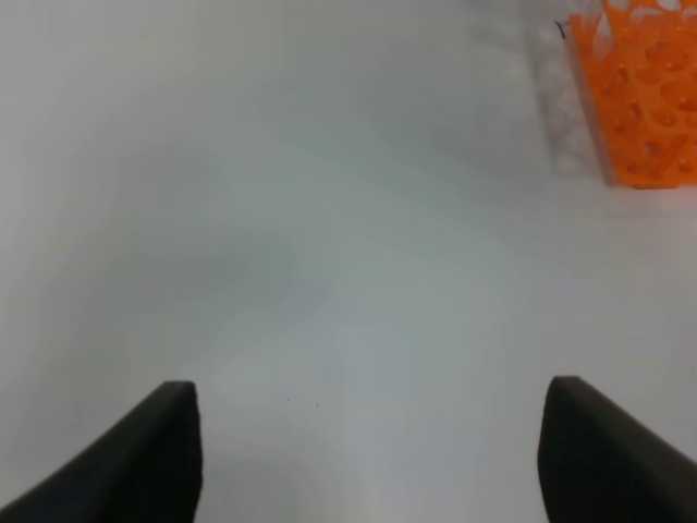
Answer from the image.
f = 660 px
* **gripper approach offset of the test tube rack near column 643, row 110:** 0.316 meters
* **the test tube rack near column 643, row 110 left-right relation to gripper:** Right
